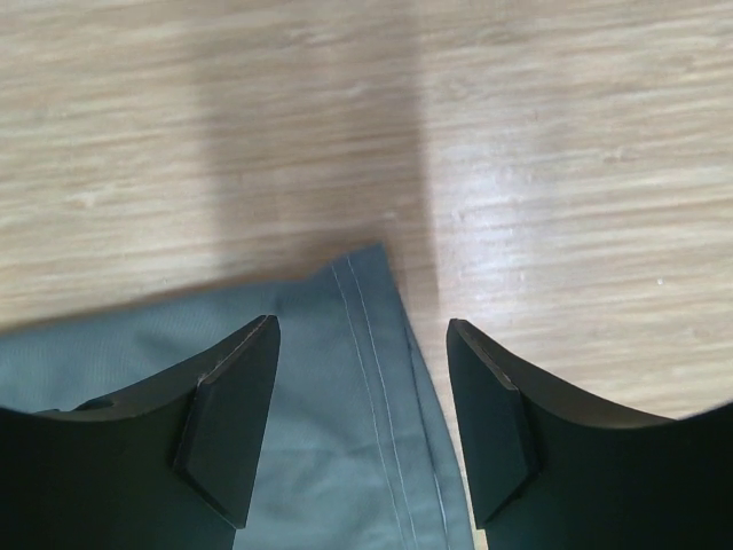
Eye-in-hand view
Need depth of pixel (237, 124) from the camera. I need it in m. About 0.142 m from the camera.
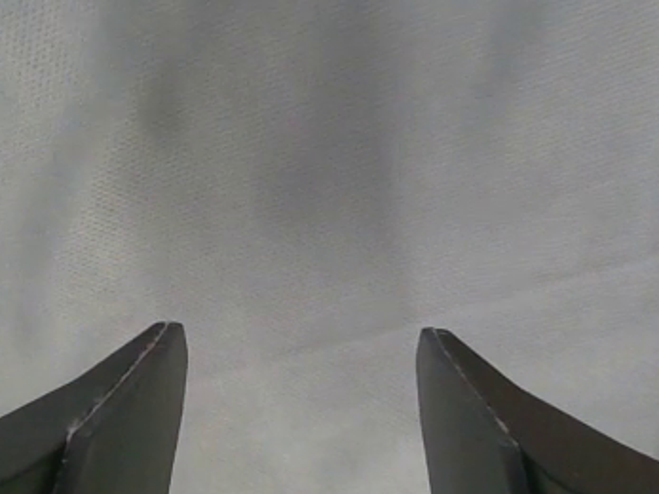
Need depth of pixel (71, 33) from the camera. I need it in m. About 0.157 m from the camera.
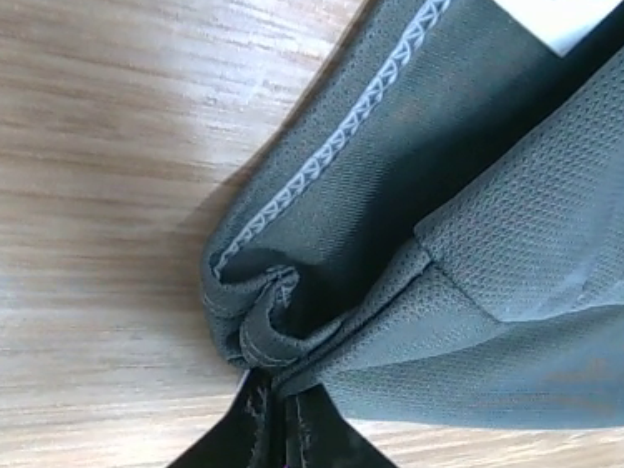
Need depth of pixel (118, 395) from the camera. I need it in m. About 0.134 m from the camera.
